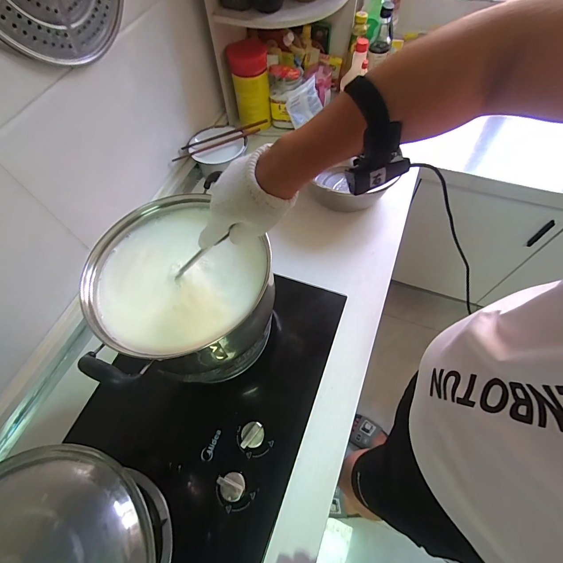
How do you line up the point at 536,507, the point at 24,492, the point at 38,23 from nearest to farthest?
the point at 536,507, the point at 24,492, the point at 38,23

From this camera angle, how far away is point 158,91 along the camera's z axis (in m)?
0.701

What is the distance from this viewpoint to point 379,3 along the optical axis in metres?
0.836

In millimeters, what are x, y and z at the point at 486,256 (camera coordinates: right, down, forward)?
(724, -90, 1093)

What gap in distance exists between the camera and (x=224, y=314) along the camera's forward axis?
1.475 feet

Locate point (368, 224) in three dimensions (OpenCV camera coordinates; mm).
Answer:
(223, -146, 796)

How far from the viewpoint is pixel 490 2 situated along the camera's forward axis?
0.994 m

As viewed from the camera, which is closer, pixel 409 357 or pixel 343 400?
pixel 343 400

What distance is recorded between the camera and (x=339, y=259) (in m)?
0.755

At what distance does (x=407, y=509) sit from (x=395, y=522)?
0.053m

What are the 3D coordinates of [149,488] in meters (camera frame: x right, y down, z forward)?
(-0.221, 0.346, 0.519)

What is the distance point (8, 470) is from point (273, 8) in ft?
3.183

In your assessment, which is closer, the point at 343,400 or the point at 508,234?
the point at 343,400

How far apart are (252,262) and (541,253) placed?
1009 millimetres

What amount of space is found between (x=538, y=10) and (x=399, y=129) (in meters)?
0.124

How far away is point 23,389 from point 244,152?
69.6 centimetres

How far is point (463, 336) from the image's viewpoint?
0.325 m

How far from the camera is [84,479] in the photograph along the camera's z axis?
0.404 metres

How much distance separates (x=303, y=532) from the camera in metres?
0.490

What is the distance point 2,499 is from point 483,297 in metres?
1.478

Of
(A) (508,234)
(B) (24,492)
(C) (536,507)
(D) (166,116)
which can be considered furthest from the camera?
(A) (508,234)

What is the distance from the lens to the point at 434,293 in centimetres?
147.2
